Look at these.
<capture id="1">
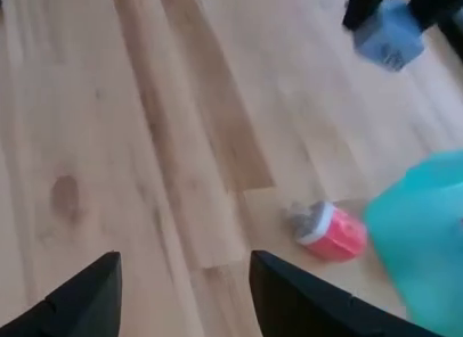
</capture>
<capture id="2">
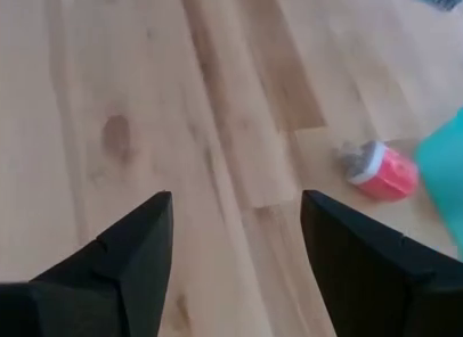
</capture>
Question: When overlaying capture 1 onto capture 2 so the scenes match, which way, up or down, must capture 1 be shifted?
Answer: up

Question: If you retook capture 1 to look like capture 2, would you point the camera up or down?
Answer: down

